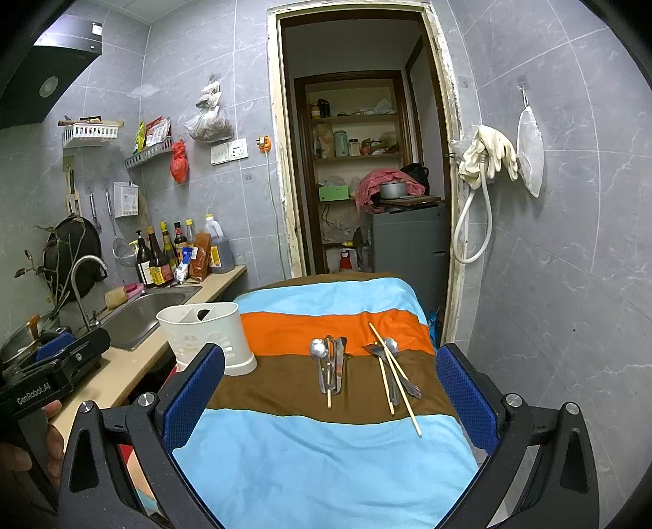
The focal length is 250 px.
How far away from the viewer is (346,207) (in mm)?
2206

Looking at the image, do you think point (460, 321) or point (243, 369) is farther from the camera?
point (460, 321)

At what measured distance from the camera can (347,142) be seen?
6.618ft

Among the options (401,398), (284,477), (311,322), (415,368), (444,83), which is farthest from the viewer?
(444,83)

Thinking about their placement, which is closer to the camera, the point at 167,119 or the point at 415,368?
the point at 415,368

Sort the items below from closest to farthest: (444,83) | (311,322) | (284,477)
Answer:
(284,477) → (311,322) → (444,83)

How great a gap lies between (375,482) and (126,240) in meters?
1.252

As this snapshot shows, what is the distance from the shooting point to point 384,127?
198.2cm

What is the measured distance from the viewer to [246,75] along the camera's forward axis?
0.769 m

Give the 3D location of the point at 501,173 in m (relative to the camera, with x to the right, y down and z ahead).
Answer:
(0.639, -0.372, 0.706)

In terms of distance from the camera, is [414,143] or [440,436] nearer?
[440,436]

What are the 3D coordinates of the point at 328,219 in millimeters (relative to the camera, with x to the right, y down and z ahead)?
(5, -502, 2276)

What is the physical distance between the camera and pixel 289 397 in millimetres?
364

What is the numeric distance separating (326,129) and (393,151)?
2.072 feet

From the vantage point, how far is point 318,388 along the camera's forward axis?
1.257 feet

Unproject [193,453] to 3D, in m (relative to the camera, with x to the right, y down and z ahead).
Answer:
(-0.188, 0.252, 0.246)

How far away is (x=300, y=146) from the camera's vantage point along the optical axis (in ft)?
6.505

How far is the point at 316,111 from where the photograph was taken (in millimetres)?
1895

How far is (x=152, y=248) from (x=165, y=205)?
0.869 ft

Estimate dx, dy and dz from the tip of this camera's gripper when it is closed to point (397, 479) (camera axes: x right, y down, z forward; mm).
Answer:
(79, 201, 80)

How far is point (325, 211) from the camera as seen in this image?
225.7 cm

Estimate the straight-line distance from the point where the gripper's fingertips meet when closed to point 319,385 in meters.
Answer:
0.300

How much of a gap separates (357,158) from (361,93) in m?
0.684

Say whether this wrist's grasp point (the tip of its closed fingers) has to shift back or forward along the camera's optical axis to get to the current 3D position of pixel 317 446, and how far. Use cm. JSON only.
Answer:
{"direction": "forward", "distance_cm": 14.1}

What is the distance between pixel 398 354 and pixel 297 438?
250 millimetres

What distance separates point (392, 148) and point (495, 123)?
1.469 meters

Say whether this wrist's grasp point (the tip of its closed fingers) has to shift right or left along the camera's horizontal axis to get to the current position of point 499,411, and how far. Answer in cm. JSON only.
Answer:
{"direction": "right", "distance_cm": 5.4}
